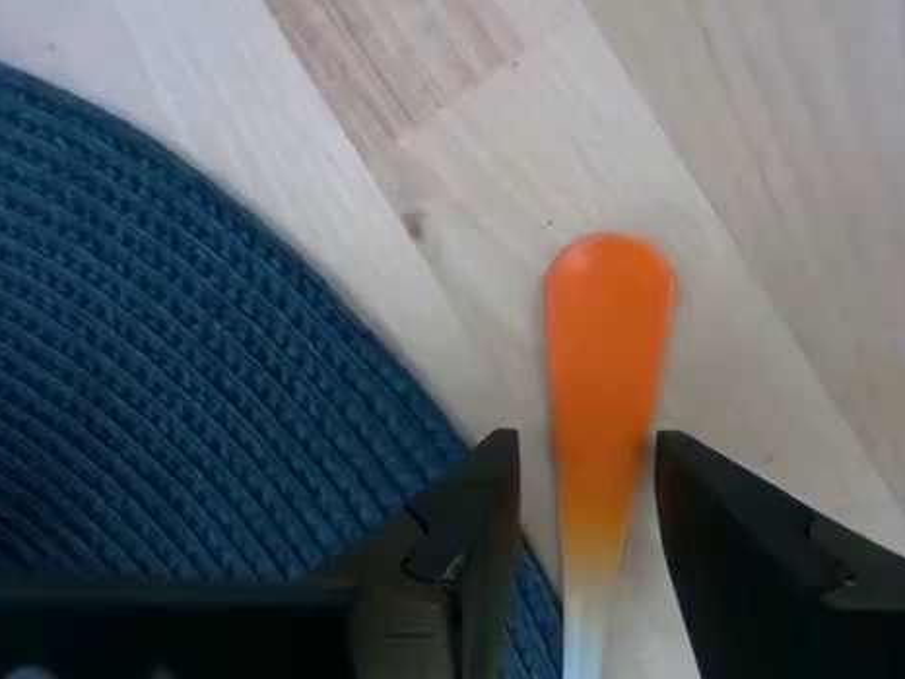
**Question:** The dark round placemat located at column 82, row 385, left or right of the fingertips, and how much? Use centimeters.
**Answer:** Left: 10.1 cm.

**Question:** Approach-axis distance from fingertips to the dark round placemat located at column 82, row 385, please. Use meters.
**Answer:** About 0.023 m.

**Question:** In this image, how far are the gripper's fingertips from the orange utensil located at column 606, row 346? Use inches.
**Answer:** About 0.9 in.

